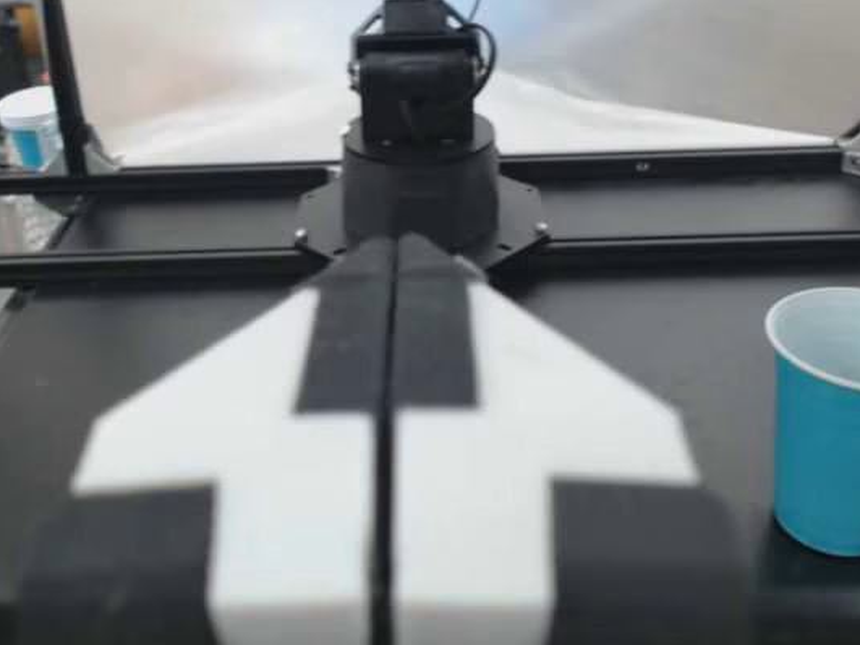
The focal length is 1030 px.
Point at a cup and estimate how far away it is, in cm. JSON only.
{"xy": [839, 418], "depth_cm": 49.1}
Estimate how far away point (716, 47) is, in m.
1.015
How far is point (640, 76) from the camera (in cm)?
103.5
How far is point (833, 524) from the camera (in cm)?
52.3
